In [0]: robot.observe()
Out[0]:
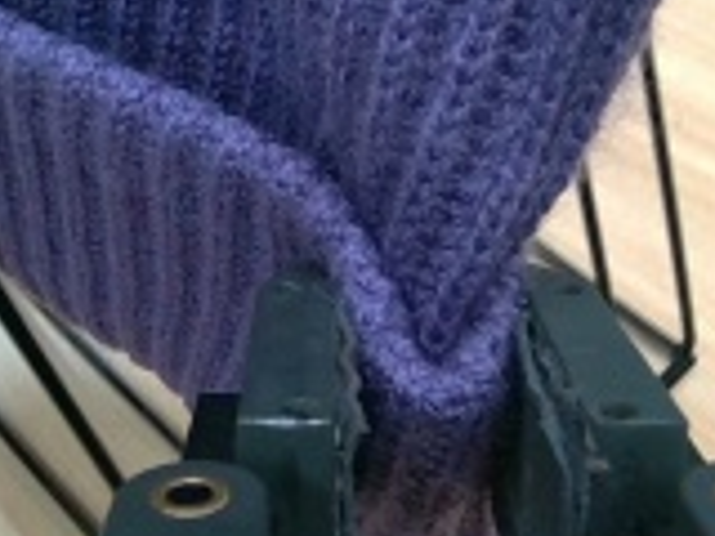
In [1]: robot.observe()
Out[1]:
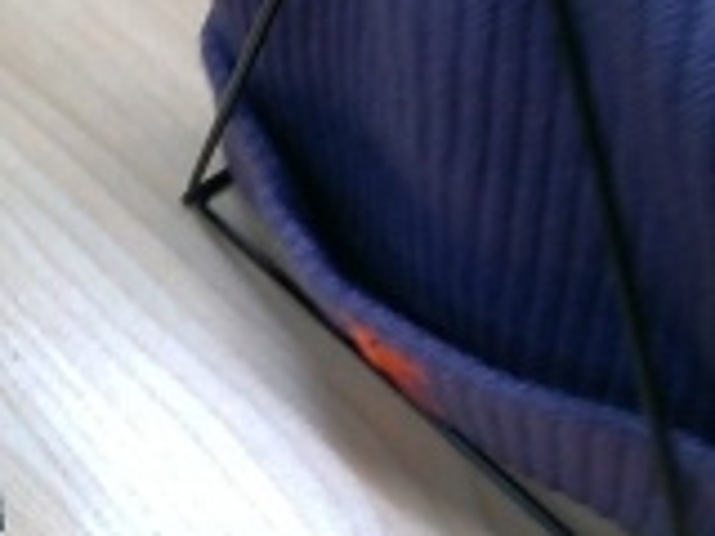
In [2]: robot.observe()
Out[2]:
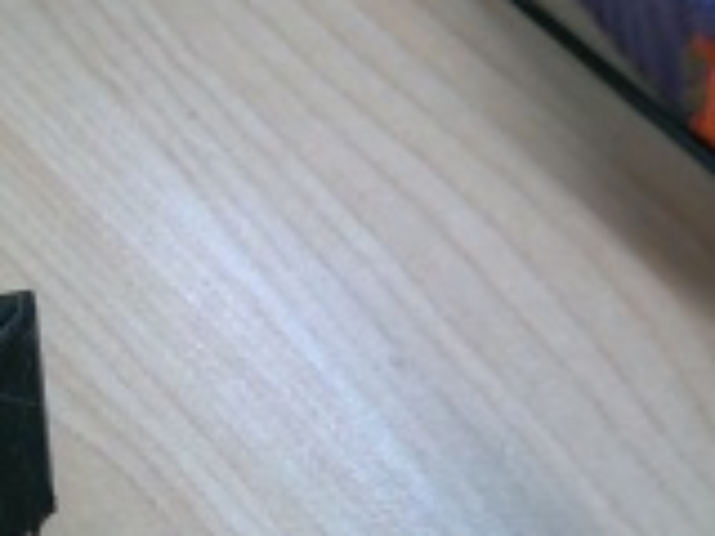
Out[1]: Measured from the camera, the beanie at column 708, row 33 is 14.0 centimetres away.
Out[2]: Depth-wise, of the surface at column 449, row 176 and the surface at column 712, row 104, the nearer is the surface at column 712, row 104.
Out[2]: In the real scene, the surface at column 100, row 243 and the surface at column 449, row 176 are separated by 6.8 centimetres, point to point.
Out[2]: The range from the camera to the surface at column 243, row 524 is 15.6 centimetres.
